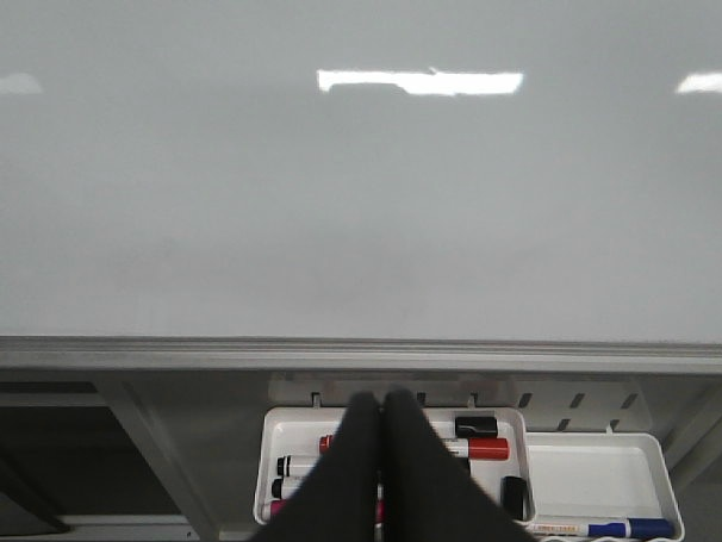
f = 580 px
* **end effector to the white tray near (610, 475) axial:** 29.0 cm.
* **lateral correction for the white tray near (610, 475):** Right by 18.7 cm.
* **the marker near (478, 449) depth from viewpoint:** 44.1 cm.
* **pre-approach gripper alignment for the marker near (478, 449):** Right by 7.3 cm, down by 20.8 cm.
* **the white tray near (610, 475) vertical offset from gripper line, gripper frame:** Down by 25.2 cm.
